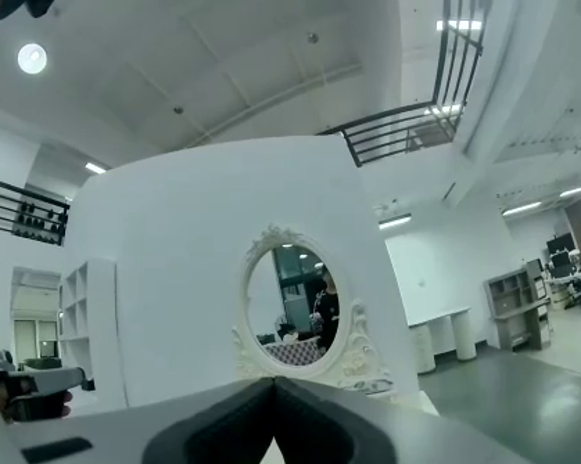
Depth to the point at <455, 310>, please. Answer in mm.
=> I'd estimate 2588 millimetres.
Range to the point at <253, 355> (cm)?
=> Approximately 83.5 centimetres.
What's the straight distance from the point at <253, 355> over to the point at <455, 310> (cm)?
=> Looks like 327.1 centimetres.
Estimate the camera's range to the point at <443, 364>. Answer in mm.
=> Depth: 2408 millimetres.
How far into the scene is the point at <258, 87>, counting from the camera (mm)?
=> The point at <258, 87> sits about 4300 millimetres away.
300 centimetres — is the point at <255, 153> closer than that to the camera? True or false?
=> true
